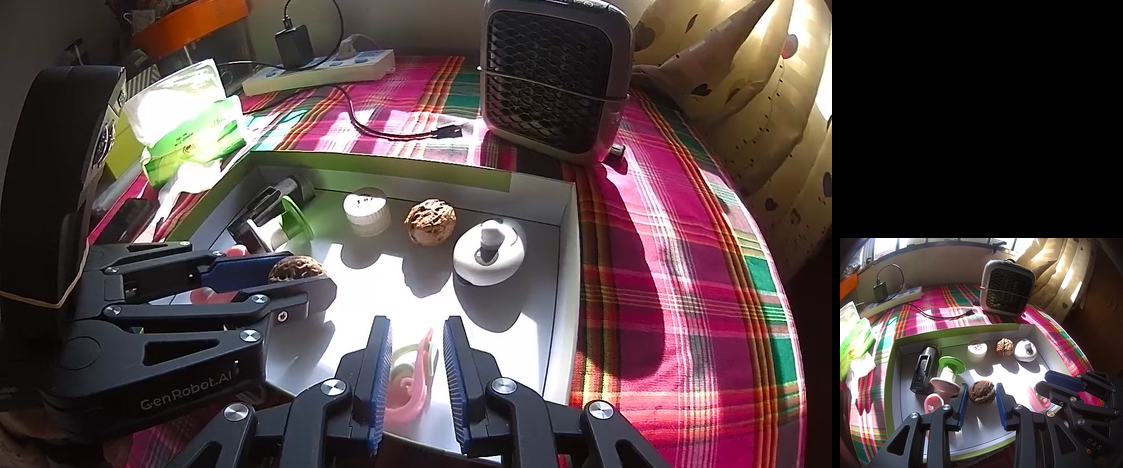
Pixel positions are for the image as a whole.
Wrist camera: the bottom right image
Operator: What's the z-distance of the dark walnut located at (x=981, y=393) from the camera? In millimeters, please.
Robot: Estimated at 102 mm.
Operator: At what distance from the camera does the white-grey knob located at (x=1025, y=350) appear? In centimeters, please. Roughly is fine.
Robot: I'd estimate 16 cm.
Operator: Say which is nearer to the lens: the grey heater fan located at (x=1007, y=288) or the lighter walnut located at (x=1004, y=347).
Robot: The lighter walnut.
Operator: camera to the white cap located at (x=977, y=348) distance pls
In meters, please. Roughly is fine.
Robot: It's 0.15 m away.
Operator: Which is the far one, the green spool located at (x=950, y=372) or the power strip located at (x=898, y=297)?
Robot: The power strip.
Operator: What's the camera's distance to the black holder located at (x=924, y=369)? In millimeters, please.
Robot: It's 112 mm away.
